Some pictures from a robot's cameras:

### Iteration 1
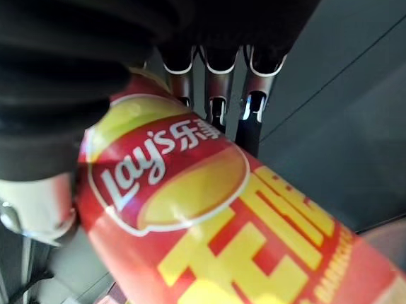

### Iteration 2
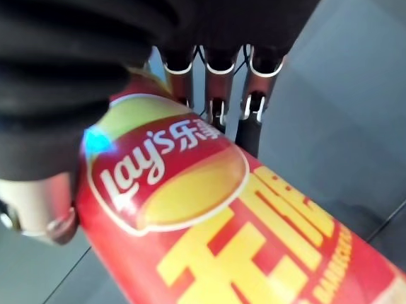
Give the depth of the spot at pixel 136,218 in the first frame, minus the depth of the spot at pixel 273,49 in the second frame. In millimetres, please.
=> -23
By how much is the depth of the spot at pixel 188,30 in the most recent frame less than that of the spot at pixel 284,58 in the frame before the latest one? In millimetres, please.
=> 32
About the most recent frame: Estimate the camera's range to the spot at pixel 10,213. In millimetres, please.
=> 63
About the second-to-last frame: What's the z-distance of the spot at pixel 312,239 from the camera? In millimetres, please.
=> 64
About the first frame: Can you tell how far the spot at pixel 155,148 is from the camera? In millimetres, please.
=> 76
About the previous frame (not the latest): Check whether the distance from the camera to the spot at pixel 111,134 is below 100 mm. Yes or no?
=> yes
